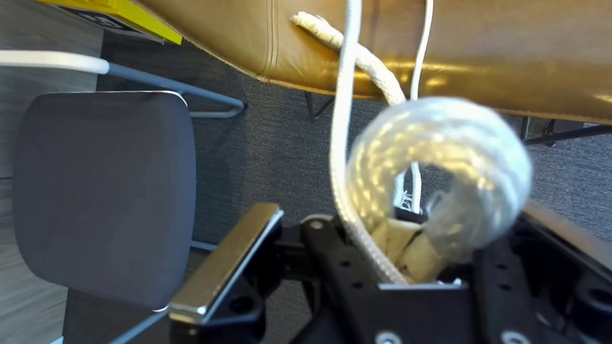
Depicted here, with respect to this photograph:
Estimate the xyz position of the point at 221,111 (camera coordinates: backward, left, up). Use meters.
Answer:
(-1.289, 0.309, 0.225)

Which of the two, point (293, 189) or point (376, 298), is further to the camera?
point (293, 189)

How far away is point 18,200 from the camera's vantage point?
2.940 feet

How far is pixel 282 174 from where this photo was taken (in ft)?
4.068

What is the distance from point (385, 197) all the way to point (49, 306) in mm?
1812

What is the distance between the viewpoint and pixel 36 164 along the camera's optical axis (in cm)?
87.5

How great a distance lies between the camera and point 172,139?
0.783 meters

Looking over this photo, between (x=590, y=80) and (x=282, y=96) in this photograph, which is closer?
(x=590, y=80)

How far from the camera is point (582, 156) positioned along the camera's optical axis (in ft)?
3.303

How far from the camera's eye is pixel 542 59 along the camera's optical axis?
345 millimetres

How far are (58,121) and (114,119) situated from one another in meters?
0.163

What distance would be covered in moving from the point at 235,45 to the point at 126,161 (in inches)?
23.05

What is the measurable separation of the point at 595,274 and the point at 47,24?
1.437 m

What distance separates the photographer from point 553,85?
341mm

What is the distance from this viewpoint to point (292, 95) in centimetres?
122.4

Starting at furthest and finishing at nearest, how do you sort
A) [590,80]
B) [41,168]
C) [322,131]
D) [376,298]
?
[322,131], [41,168], [590,80], [376,298]

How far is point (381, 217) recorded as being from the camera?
0.426ft

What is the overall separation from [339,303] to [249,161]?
1.205m

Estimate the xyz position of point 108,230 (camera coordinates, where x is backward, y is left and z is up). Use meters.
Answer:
(-0.830, 0.466, -0.137)

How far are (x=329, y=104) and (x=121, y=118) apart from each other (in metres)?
0.639

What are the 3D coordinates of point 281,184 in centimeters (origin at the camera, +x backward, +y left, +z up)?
(-124.1, 8.5, -4.2)

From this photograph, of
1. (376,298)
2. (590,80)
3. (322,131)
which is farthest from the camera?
(322,131)

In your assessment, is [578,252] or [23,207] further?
[23,207]
